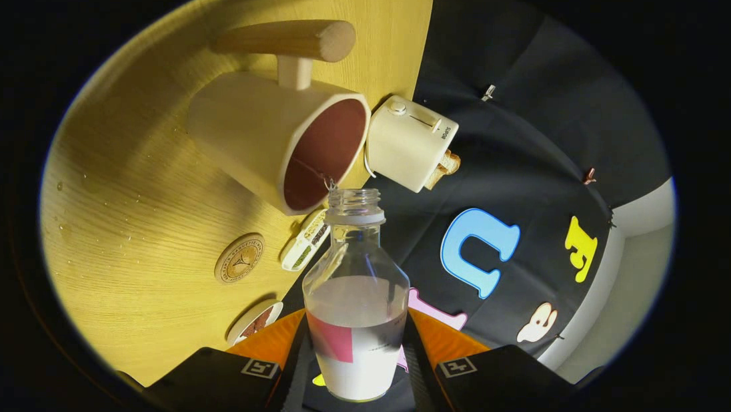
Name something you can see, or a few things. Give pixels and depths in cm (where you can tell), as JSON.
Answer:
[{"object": "table", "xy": [129, 203]}, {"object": "bottle", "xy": [356, 304], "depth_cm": 9.3}, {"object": "coaster", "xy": [239, 257], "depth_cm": 23.1}, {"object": "cup", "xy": [282, 140], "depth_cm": 6.9}]

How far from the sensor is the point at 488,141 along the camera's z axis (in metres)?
0.853

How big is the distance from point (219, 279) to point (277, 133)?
23.4cm

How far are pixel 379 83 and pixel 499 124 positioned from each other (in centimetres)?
86.2

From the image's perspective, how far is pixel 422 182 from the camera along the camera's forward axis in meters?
0.471

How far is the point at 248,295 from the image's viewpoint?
297mm

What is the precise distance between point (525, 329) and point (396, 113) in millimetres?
1056

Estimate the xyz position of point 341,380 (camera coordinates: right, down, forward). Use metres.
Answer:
(-0.016, 0.131, 0.099)

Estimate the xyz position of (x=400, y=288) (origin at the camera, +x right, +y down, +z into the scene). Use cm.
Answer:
(1.8, 4.8, 10.3)

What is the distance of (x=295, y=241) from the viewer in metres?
0.338

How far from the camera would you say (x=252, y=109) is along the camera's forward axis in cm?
7.7

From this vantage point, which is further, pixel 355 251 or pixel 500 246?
pixel 500 246

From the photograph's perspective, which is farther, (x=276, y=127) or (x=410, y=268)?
(x=410, y=268)

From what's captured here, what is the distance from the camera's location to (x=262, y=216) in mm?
263

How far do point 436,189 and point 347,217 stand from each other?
73.1 cm

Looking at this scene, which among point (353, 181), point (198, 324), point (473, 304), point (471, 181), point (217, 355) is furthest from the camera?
point (471, 181)

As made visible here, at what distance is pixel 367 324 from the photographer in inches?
3.57

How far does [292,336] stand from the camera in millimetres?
92
